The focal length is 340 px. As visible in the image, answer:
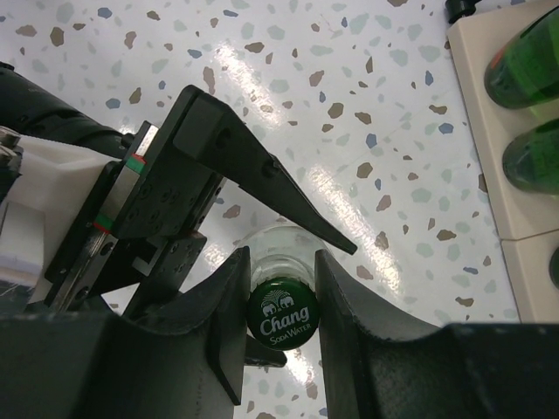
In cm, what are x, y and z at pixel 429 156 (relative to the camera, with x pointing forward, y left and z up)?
(36.6, -15.3, 6.2)

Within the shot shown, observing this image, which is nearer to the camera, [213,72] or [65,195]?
[65,195]

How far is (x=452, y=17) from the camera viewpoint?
0.353 m

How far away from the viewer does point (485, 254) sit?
365 mm

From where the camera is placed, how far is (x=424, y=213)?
366 mm

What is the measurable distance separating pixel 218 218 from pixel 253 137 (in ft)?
0.788

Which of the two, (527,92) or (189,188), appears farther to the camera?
(527,92)

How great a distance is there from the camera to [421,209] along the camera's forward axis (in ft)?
1.201

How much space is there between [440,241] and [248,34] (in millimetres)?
304

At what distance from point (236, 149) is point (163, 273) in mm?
89

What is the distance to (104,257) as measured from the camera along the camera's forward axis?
0.447ft

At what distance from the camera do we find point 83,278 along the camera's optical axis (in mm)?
129

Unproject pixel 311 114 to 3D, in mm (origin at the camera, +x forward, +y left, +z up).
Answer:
(368, -27, 107)

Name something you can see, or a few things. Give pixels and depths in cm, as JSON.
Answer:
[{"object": "counter", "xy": [288, 70], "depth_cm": 36.9}]

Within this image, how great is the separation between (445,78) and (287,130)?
0.180m

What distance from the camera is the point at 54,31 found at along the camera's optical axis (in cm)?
37.1

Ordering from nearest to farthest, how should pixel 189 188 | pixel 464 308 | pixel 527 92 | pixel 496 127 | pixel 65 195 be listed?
1. pixel 65 195
2. pixel 189 188
3. pixel 527 92
4. pixel 496 127
5. pixel 464 308

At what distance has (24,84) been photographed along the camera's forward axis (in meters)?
0.170
